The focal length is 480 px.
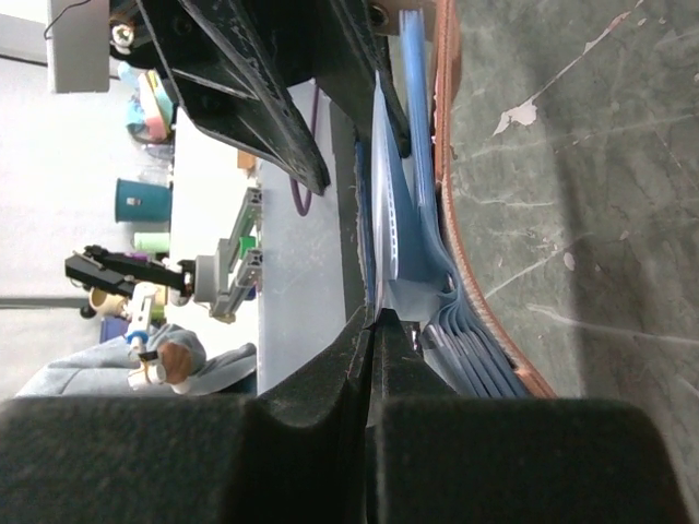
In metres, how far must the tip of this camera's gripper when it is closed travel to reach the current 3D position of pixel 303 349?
0.429

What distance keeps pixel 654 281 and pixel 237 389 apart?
1.091 meters

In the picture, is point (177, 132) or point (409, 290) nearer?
point (409, 290)

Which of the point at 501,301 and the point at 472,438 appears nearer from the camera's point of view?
the point at 472,438

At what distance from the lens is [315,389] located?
0.272 feet

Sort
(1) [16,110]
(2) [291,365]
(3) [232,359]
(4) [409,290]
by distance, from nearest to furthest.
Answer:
1. (4) [409,290]
2. (2) [291,365]
3. (3) [232,359]
4. (1) [16,110]

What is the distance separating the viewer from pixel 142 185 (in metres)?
2.708

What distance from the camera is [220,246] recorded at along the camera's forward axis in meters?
1.090

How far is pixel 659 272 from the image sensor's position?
15.8 centimetres

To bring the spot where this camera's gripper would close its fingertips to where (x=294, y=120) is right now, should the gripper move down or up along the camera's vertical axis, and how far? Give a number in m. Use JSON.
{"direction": "up", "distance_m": 0.063}

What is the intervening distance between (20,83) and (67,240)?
39.18 inches

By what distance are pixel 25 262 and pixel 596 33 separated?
308.4cm

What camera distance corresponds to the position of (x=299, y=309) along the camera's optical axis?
0.590 meters

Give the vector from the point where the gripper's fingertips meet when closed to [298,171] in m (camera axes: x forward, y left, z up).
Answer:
(0.017, 0.026, 0.049)

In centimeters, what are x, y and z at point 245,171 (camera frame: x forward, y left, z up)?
(298.1, 63.2, 55.4)

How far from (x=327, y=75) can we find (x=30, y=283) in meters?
2.985

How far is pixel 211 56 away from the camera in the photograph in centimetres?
18.5

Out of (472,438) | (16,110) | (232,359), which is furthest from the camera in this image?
(16,110)

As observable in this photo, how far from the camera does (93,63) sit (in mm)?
977

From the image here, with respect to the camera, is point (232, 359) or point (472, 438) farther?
point (232, 359)

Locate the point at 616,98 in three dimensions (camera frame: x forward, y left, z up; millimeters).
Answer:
(178, -106, 65)

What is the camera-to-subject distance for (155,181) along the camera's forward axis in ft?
9.633

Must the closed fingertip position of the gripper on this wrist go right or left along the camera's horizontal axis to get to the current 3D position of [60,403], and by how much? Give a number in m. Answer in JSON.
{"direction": "left", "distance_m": 0.029}

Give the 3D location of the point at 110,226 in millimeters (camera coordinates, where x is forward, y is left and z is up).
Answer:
(2823, 1350, 203)

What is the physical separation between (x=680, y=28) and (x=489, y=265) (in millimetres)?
133

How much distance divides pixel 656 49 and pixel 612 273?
3.32 inches

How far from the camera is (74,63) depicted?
930mm
